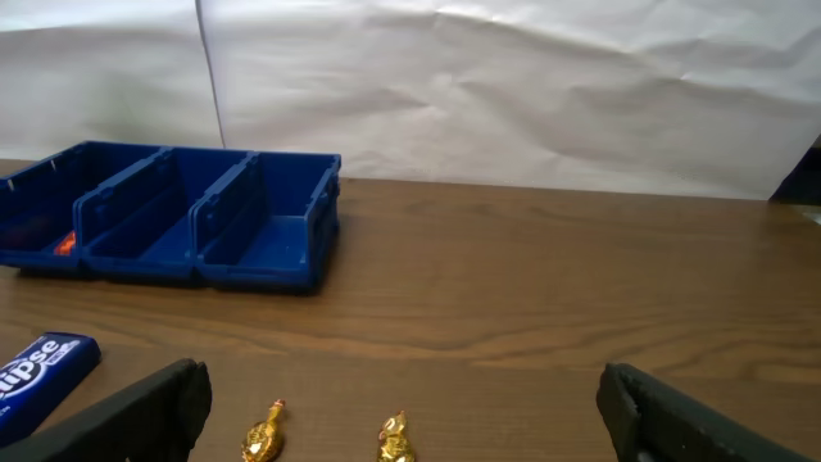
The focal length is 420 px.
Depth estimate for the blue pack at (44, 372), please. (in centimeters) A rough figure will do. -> 26 cm
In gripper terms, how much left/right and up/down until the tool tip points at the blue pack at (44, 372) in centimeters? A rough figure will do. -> left: 23 cm, down: 13 cm
